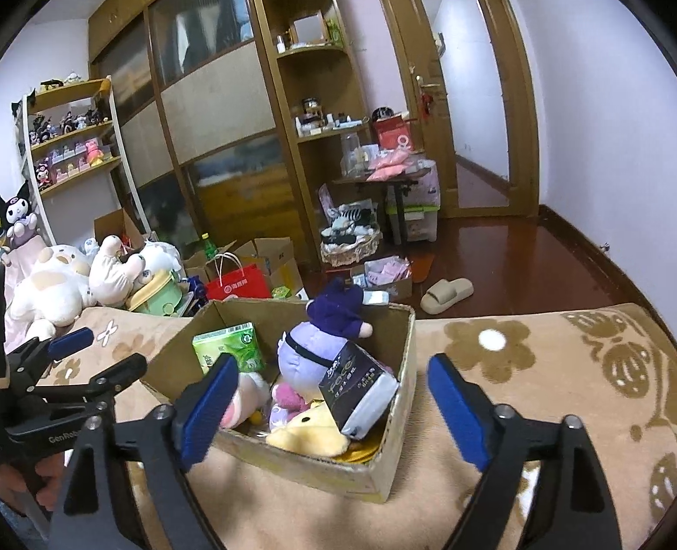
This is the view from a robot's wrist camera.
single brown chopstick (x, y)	no single brown chopstick visible
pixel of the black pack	(357, 387)
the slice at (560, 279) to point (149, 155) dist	not found
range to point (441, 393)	0.10 metres
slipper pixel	(448, 293)
